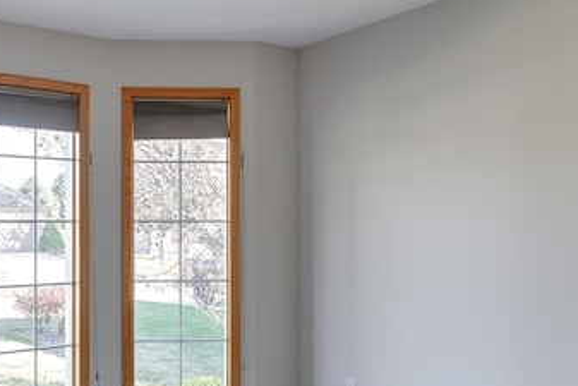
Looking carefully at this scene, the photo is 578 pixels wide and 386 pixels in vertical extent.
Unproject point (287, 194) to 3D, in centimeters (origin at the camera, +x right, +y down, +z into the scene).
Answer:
(-2, 2, 445)

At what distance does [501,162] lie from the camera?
342cm

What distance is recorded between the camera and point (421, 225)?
12.3ft

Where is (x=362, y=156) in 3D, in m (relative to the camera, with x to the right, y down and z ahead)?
(0.44, -0.21, 4.11)

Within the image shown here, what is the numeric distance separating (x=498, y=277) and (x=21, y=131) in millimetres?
2810

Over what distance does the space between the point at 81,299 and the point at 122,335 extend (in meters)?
0.36

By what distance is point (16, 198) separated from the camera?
12.2 feet

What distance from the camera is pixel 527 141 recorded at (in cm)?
333

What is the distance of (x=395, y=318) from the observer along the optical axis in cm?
385

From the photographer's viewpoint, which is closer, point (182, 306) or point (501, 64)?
point (501, 64)

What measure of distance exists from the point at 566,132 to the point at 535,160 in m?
0.18

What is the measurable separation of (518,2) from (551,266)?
4.23 ft

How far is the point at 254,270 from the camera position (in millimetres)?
4239

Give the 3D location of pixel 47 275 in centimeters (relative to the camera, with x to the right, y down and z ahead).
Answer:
(-151, 51, 381)

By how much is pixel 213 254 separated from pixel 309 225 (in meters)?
0.68

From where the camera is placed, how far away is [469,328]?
3481 millimetres

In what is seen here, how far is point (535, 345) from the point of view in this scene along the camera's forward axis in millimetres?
3199

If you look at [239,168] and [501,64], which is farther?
[239,168]

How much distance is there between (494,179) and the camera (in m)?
3.44

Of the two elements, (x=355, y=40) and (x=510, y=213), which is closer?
(x=510, y=213)

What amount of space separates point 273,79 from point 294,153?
1.69ft
